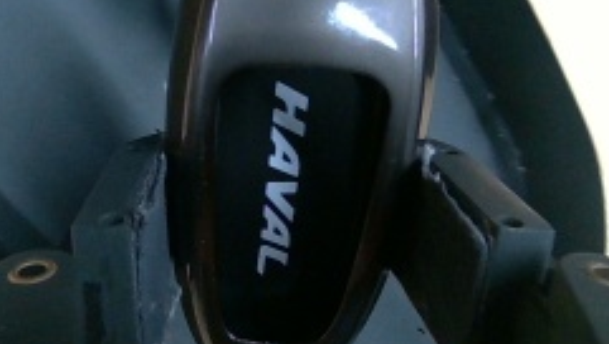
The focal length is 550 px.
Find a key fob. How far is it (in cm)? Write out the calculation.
Pixel: (301, 77)
Endpoints: (168, 120), (415, 143)
Span in pixels = √((415 - 168)² + (143 - 120)²) = 248 px
Real span ≈ 3.5 cm
Distance = focal length × real span / span in pixels = 550 × 3.5 / 248 = 7.8 cm
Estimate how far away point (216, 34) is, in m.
0.070
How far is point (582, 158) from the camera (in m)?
0.193
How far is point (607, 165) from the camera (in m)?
0.252
